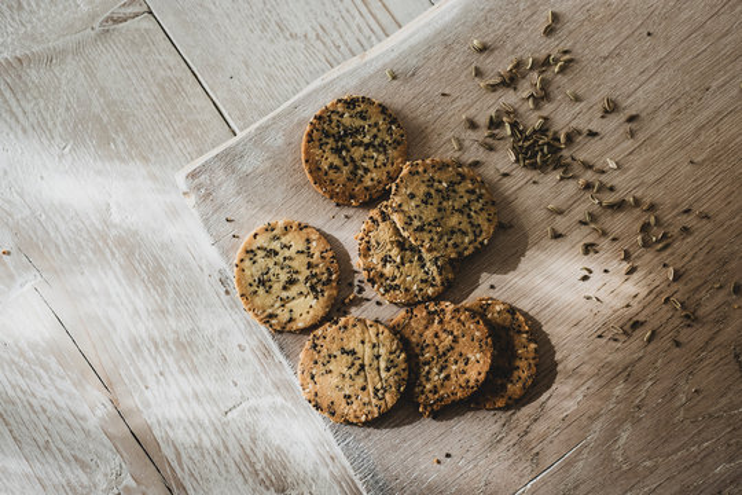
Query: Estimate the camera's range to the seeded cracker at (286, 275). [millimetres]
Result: 340 millimetres
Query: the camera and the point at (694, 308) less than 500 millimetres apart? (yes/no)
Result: yes
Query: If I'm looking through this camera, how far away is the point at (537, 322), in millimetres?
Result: 342 millimetres
